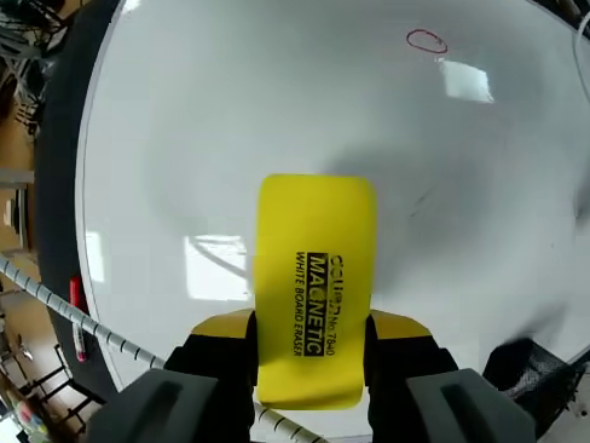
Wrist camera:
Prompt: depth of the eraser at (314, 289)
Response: Roughly 93 mm

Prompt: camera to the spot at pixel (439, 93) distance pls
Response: Roughly 171 mm

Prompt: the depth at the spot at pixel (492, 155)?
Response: Roughly 170 mm

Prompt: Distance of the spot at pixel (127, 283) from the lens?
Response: Roughly 209 mm

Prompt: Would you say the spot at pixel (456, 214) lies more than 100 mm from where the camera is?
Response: Yes

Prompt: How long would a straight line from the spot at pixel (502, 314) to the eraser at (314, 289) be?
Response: Roughly 226 mm

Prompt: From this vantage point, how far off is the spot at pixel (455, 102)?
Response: Roughly 170 mm

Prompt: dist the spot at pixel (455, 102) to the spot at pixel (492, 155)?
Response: Roughly 59 mm

